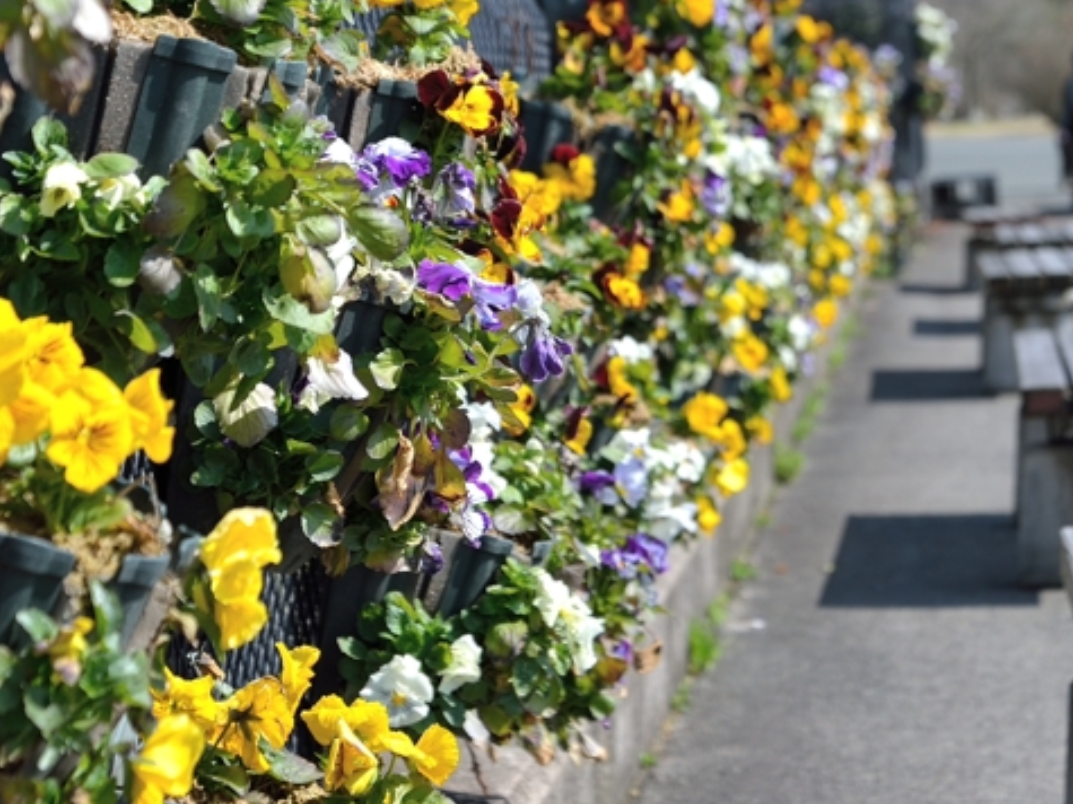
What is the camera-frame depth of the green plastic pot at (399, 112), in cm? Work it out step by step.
Opposite edges: (407, 79), (407, 141)
Actual span across the view ≈ 8.5 cm
Span in the image = 141 - 79 = 62 px
Focal length ≈ 2220 px
Depth = focal length × actual span / span in the image = 2220 × 8.5 / 62 = 304.4 cm
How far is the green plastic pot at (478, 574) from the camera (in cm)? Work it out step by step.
Opposite edges: (496, 534), (439, 615)
Actual span across the view ≈ 14.3 cm
Span in the image = √((496 - 439)² + (615 - 534)²) = 99 px
Depth = focal length × actual span / span in the image = 2220 × 14.3 / 99 = 320.7 cm
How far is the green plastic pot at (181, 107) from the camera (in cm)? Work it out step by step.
Opposite edges: (198, 38), (156, 175)
Actual span across the view ≈ 14.3 cm
Span in the image = √((198 - 156)² + (175 - 38)²) = 143 px
Depth = focal length × actual span / span in the image = 2220 × 14.3 / 143 = 222.0 cm
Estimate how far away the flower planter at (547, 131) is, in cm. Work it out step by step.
Opposite edges: (542, 99), (542, 172)
Actual span across the view ≈ 13.8 cm
Span in the image = 172 - 99 = 73 px
Depth = focal length × actual span / span in the image = 2220 × 13.8 / 73 = 419.7 cm
